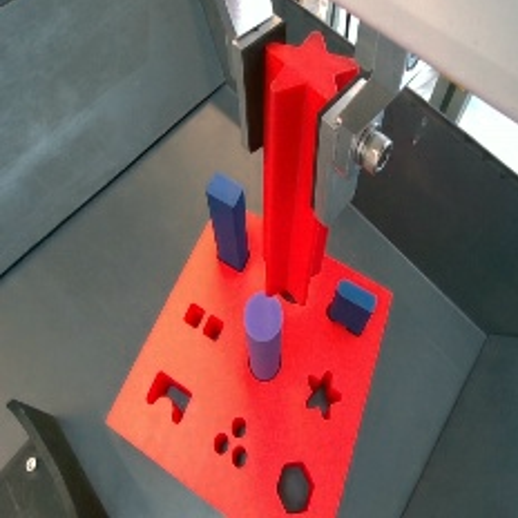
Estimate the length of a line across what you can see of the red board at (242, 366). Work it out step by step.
Real size ≈ 22.8 cm
Opposite edges: (158, 322), (358, 426)
Apparent size = √((358 − 158)² + (426 − 322)²) = 225 px
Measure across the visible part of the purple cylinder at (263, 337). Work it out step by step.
Real size ≈ 2.5 cm
Opposite edges: (248, 337), (280, 337)
Apparent size = 280 − 248 = 32 px
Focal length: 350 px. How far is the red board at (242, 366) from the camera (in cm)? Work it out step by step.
Distance from the camera = focal length × real size ÷ apparent size = 350 × 22.8 ÷ 225 = 35.5 cm
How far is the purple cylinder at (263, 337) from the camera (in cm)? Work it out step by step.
Distance from the camera = focal length × real size ÷ apparent size = 350 × 2.5 ÷ 32 = 27.3 cm
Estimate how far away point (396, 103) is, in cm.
41.1
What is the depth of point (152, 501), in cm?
36.1
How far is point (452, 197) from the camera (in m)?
0.403
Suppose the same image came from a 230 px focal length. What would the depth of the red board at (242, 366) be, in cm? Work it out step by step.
Distance from the camera = focal length × real size ÷ apparent size = 230 × 22.8 ÷ 225 = 23.3 cm
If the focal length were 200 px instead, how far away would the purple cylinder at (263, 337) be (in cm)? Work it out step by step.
Distance from the camera = focal length × real size ÷ apparent size = 200 × 2.5 ÷ 32 = 15.6 cm
